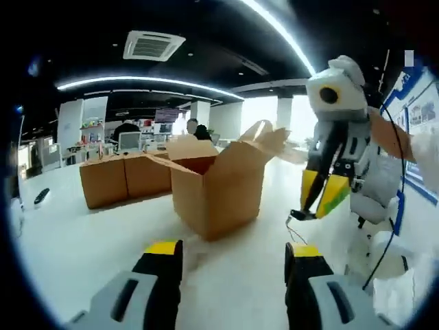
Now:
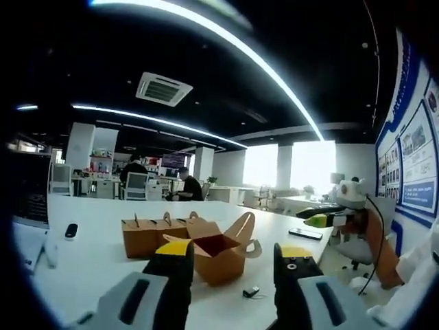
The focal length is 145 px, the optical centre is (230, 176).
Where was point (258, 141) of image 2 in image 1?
[257, 93]
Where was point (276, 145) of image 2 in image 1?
[275, 97]
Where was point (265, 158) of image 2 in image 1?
[263, 110]
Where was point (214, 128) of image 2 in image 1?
[209, 81]
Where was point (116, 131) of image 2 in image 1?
[106, 98]
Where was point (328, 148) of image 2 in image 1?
hidden
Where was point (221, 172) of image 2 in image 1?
[218, 125]
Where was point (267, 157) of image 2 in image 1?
[265, 109]
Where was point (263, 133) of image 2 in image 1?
[261, 85]
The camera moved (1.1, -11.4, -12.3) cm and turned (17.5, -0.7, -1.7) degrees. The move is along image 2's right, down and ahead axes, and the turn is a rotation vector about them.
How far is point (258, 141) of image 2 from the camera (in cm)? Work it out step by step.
Match in image 1: (257, 93)
Lens distortion: too large to triangulate
Depth by eye ~ 509.5 cm
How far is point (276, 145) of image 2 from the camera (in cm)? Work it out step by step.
Match in image 1: (275, 97)
Lens distortion: too large to triangulate
Depth by eye ~ 485.5 cm
